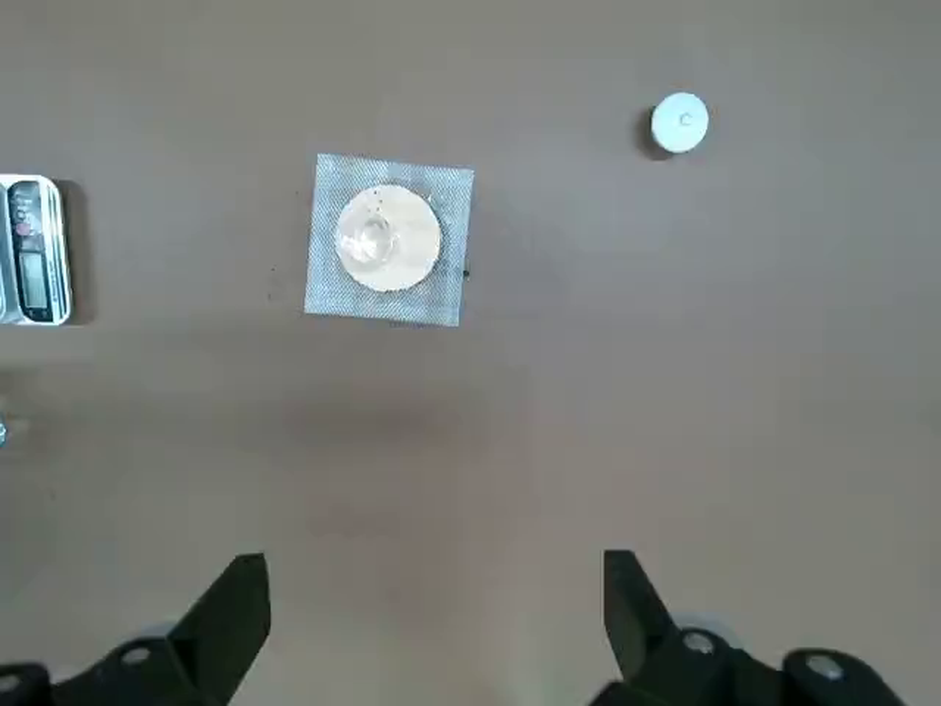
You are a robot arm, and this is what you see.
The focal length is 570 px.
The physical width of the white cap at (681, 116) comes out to 5.0 cm.
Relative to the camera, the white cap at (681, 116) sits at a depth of 51.7 cm.
